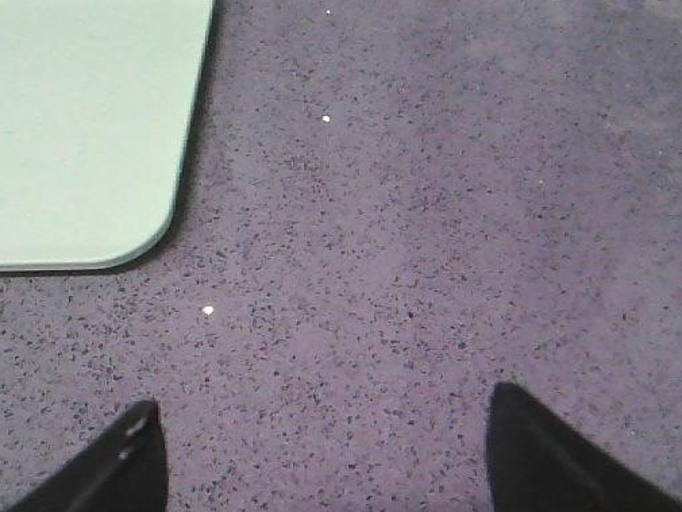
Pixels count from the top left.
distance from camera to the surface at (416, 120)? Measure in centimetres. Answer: 38.8 cm
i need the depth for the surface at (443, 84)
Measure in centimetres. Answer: 40.8 cm
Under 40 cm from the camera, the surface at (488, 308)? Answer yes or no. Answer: Yes
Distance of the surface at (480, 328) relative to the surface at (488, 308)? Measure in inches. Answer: 0.5 in
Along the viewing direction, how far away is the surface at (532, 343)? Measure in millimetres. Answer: 294 mm
